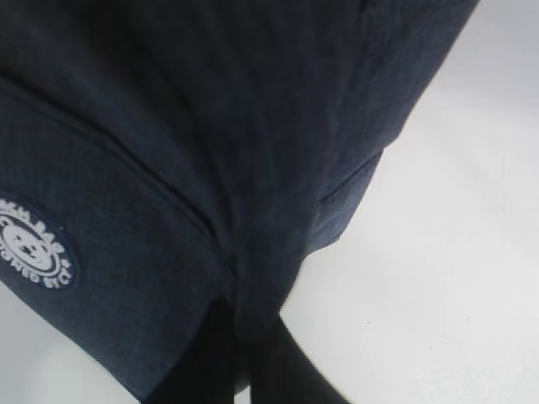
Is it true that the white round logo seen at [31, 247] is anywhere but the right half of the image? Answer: Yes.
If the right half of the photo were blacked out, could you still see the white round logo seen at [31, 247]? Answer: Yes.
